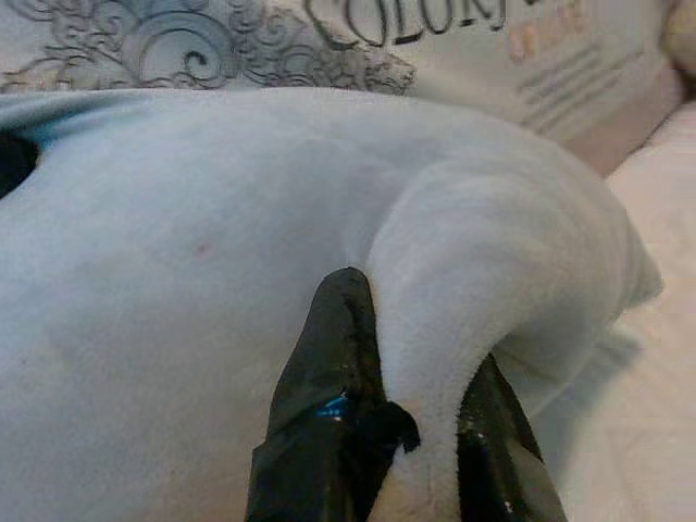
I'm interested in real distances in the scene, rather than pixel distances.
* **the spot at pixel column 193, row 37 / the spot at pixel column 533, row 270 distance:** 30.5 centimeters
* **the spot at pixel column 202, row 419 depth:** 8.2 centimeters
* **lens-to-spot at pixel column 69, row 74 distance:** 26.2 centimeters
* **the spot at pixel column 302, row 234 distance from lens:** 11.0 centimeters
